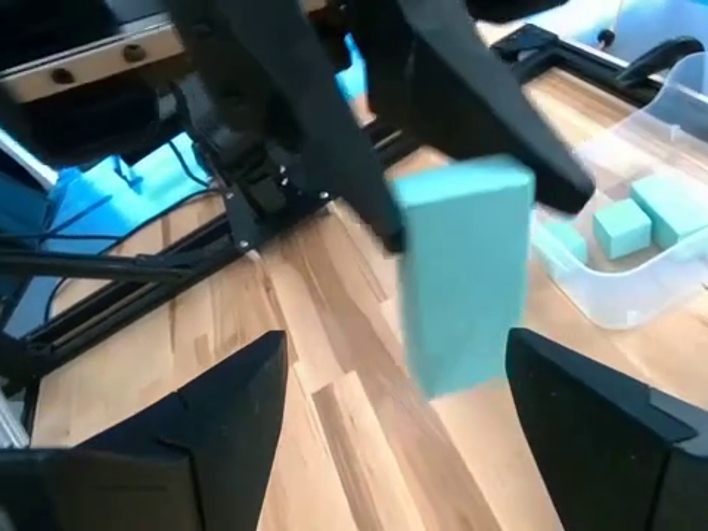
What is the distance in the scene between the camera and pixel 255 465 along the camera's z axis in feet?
0.27

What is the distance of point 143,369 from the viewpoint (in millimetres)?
514

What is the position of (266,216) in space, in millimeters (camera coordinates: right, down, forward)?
(-101, -57, 553)

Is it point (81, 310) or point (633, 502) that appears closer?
point (633, 502)

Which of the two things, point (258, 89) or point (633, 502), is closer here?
point (633, 502)

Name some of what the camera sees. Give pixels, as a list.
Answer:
- clear bin [702,162]

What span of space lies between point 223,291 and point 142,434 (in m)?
0.49

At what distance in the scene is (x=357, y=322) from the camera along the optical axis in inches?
17.25

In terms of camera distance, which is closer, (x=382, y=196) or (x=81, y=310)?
(x=382, y=196)

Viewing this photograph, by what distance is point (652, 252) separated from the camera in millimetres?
358

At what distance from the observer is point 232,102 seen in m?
0.12

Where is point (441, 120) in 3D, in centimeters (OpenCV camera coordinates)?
(2.4, -4.0, 13.1)

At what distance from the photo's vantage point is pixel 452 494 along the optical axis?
0.32m

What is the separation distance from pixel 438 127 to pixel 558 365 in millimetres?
77

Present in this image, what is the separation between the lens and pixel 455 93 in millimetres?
119

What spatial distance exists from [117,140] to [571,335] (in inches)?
12.72

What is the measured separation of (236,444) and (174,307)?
1.708 ft

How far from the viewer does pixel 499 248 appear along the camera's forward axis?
115mm
